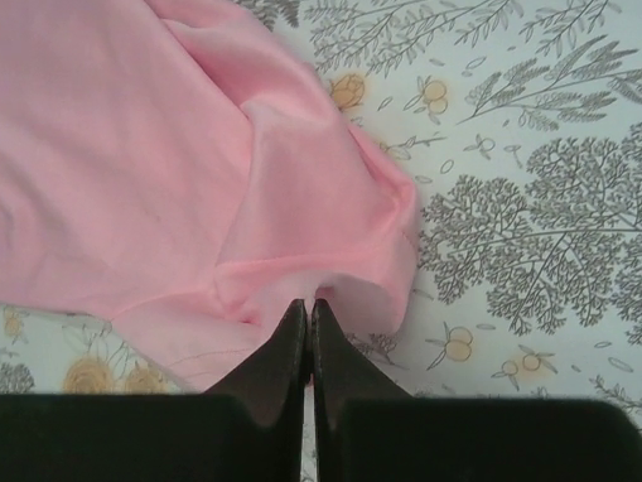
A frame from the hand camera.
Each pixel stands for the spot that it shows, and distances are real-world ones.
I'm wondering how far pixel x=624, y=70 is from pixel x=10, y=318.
0.371 metres
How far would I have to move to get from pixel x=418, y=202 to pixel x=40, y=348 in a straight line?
0.251 metres
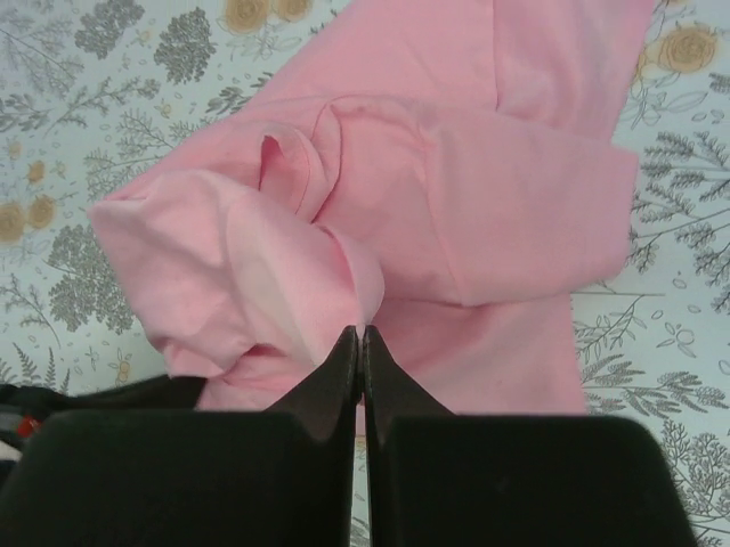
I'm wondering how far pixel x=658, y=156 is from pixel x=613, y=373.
0.126 metres
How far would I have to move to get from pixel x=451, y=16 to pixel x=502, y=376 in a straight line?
0.220 metres
